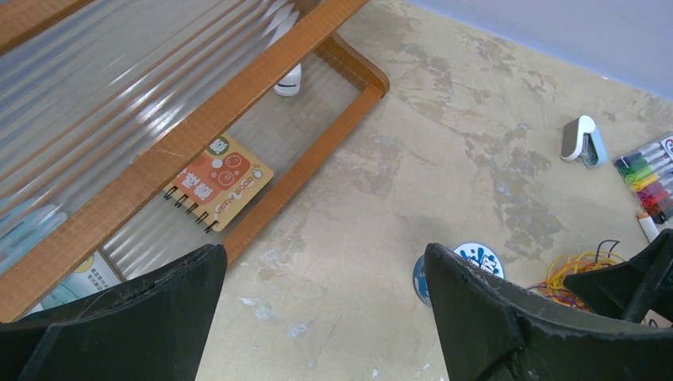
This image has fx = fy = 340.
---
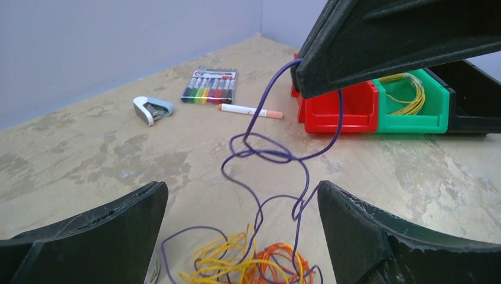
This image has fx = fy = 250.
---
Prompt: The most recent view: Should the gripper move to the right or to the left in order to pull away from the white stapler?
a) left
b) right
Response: b

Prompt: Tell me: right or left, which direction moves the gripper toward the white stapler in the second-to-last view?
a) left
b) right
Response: b

